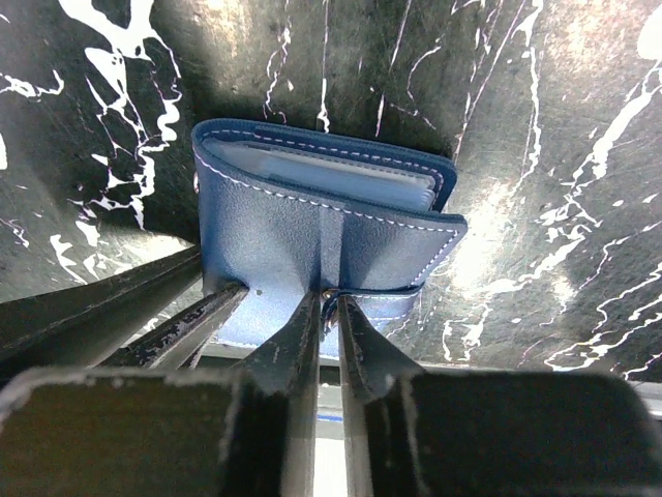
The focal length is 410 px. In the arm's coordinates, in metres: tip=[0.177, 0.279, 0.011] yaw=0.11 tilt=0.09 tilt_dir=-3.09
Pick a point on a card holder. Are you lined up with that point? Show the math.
Card holder: at (286, 233)
Spot straight below the gripper: (330, 305)
Error right in the image ≈ -0.013 m
Error up in the image ≈ 0.040 m
Image right, in the arm's axes = (cos(yaw), sin(yaw)) = (cos(0.11), sin(0.11)) = (0.994, 0.110)
Image up, in the arm's axes = (-sin(yaw), cos(yaw)) = (-0.110, 0.994)
Move = error right · image right + error up · image up = -0.013 · (0.994, 0.110) + 0.040 · (-0.110, 0.994) = (-0.017, 0.038) m
Goal = tip + move = (0.177, 0.279) + (-0.017, 0.038) = (0.160, 0.317) m
Length of the move = √((-0.017)² + 0.038²) = 0.042 m
Lined up (within 0.02 m)? 0.042 ≥ 0.02, so no
